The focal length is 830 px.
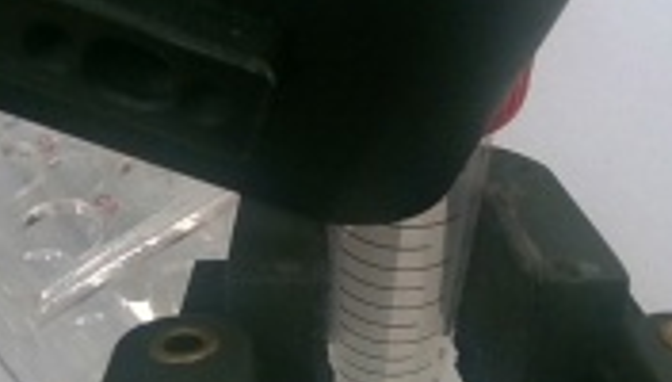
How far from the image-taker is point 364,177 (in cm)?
5.5

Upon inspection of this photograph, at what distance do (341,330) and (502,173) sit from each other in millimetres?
28

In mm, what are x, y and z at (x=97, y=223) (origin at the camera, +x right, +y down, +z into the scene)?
(-75, 10, 262)

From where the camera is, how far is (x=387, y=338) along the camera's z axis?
0.104m

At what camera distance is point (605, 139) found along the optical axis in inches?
11.78

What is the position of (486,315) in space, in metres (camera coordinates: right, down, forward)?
(0.018, 0.015, 0.098)

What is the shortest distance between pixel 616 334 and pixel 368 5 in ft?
0.180

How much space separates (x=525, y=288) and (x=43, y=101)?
5.4cm

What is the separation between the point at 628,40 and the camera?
0.341m

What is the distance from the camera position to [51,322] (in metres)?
0.238

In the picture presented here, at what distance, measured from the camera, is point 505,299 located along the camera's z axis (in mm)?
93

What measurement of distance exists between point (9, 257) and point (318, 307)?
0.193 meters

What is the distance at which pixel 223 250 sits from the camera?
0.253 metres

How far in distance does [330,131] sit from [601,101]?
281 millimetres

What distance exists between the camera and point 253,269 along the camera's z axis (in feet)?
0.290

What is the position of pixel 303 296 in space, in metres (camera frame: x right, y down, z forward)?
(-0.003, 0.011, 0.087)

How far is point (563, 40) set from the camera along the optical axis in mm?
339
